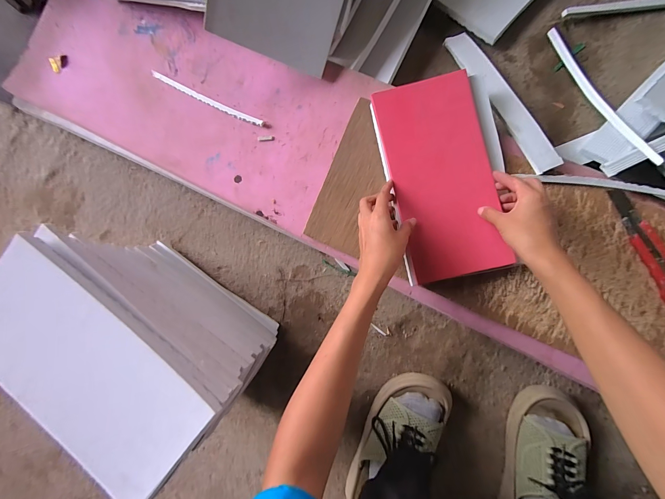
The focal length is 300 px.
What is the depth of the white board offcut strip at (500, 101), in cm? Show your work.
Edge pixels: (455, 35), (553, 168)
Actual size ~ 24.7 cm
Size in pixels = sqrt((553 - 455)**2 + (168 - 35)**2) = 165 px
Distance = focal length * actual size / size in pixels = 300 * 24.7 / 165 = 44.9 cm
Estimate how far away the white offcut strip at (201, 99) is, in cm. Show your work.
Edge pixels: (152, 74), (267, 127)
Actual size ~ 21.1 cm
Size in pixels = sqrt((267 - 152)**2 + (127 - 74)**2) = 127 px
Distance = focal length * actual size / size in pixels = 300 * 21.1 / 127 = 49.8 cm
